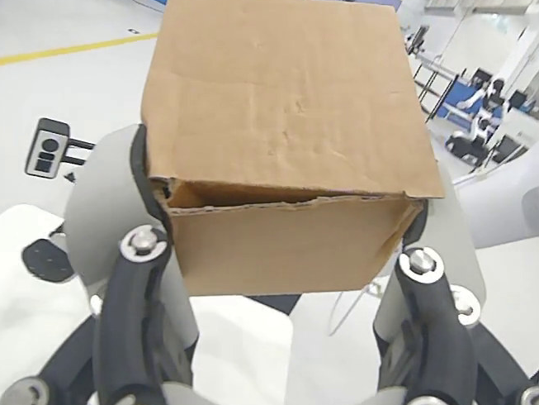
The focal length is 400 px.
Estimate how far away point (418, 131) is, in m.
0.113
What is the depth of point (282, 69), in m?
0.120
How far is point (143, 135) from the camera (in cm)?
11.0
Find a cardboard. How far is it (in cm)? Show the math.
Position in the image: (293, 167)
Edges: (147, 145), (426, 132)
Apparent span = √((426 - 147)² + (145 - 132)²) = 279 px
Actual span ≈ 7.7 cm
Depth = focal length · actual span / apparent span = 400 · 7.7 / 279 = 11.0 cm
